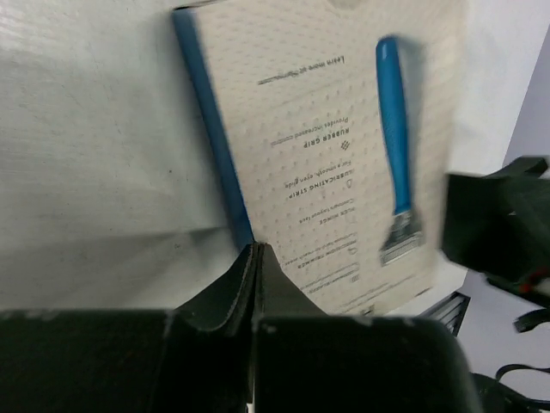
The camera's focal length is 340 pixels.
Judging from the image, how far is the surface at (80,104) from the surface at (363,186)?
14.0 centimeters
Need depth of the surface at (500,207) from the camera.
21.5 centimeters
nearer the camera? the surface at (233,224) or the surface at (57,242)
The surface at (57,242)
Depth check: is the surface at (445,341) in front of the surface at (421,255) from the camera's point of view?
Yes
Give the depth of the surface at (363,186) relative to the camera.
18.9 centimeters
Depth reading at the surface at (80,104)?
11.0 centimeters
